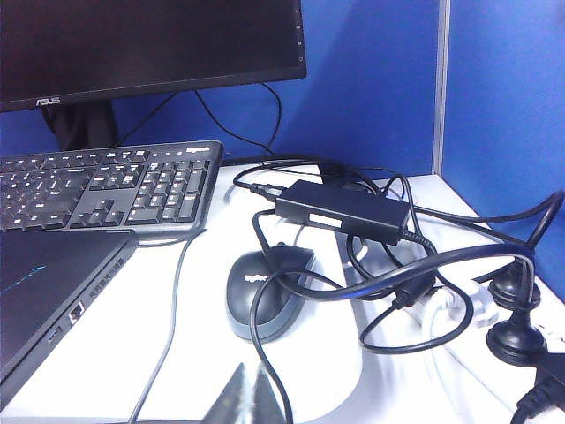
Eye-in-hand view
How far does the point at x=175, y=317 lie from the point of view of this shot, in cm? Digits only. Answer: 30.0
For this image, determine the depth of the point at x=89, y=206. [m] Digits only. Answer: 0.457
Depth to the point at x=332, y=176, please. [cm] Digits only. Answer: 61.4
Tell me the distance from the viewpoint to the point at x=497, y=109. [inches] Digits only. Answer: 18.3
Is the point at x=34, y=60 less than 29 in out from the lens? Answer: Yes.
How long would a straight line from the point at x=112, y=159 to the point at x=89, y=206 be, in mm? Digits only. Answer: 78
